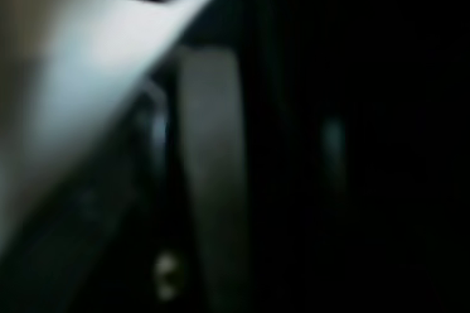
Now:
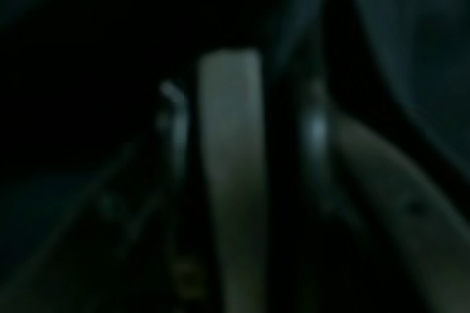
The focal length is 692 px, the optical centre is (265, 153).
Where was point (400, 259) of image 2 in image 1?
on the gripper
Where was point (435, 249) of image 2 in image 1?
on the gripper
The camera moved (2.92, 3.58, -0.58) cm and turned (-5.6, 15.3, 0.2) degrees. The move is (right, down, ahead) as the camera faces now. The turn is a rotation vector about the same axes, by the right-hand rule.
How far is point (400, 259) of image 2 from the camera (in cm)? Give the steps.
Same point in image 1: it moves with the camera, so can't triangulate
Depth by eye ≈ 7.4 cm
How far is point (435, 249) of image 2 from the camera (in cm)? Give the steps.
Same point in image 1: it moves with the camera, so can't triangulate
Depth by eye ≈ 7.4 cm
